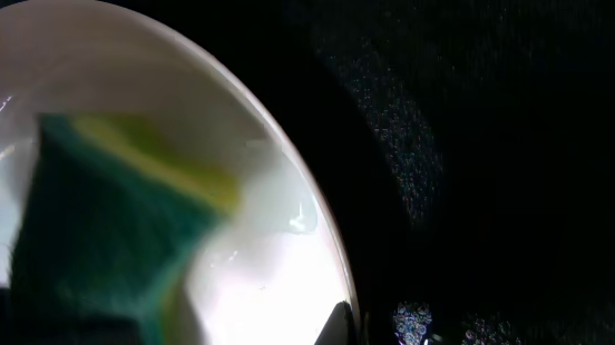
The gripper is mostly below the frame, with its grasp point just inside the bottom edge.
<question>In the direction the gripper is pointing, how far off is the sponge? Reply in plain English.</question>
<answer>1.2 centimeters.</answer>
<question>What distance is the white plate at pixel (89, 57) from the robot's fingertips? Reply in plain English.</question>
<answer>Approximately 12.0 centimeters.</answer>
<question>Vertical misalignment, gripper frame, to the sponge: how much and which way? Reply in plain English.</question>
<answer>Looks like 0.6 centimeters up.</answer>
